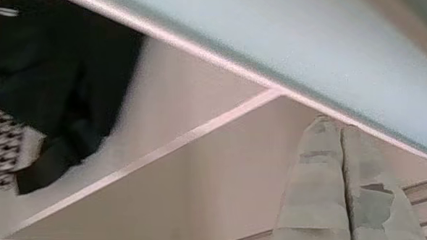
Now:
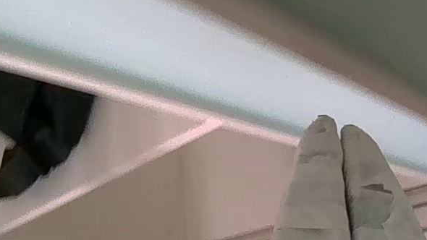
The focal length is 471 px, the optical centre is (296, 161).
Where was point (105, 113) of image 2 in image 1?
[139, 101]
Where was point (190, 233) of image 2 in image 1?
[197, 236]
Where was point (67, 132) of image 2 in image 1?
[103, 121]
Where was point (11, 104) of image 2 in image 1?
[46, 100]
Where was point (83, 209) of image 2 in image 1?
[96, 210]
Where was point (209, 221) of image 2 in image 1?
[215, 224]
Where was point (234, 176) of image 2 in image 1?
[241, 181]
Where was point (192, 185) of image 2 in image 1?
[199, 191]
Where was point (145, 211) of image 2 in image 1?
[154, 214]
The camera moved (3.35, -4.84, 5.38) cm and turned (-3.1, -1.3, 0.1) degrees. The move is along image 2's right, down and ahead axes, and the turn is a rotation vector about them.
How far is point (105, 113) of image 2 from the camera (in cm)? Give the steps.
Match in image 1: (139, 101)
Lens distortion: small
Without the rotation = (139, 101) rotated by (3.1, 1.3, -0.1) degrees = (149, 76)
Parallax in x = 149 - 105 = 44 px
Pixels from centre = 149 - 296 = -147 px
Depth = (focal length × move right - pixels from centre × move ahead) / parallax = (471 × 3.35 - (-147) × 5.38) / 44 = (1577.85 - (-790.86)) / 44 = 2368.71 / 44 = 53.8 cm
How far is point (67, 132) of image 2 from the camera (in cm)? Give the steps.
Match in image 1: (103, 121)
Lens distortion: small
Without the rotation = (103, 121) rotated by (3.1, 1.3, -0.1) degrees = (114, 96)
Parallax in x = 114 - 67 = 47 px
Pixels from centre = 114 - 296 = -182 px
Depth = (focal length × move right - pixels from centre × move ahead) / parallax = (471 × 3.35 - (-182) × 5.38) / 47 = (1577.85 - (-979.16)) / 47 = 2557.01 / 47 = 54.4 cm
